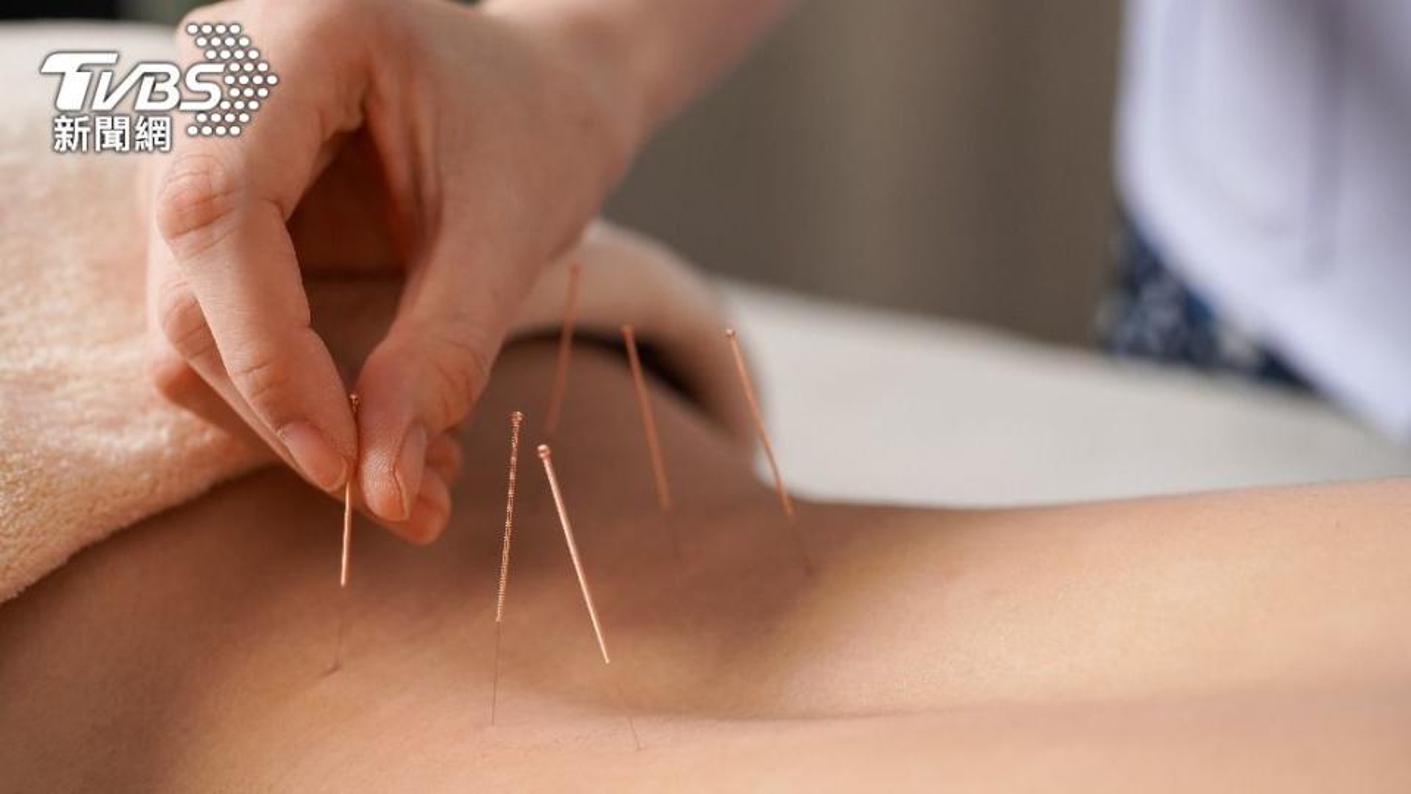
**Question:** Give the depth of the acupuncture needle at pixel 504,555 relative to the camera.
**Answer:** The depth is 0.407 m.

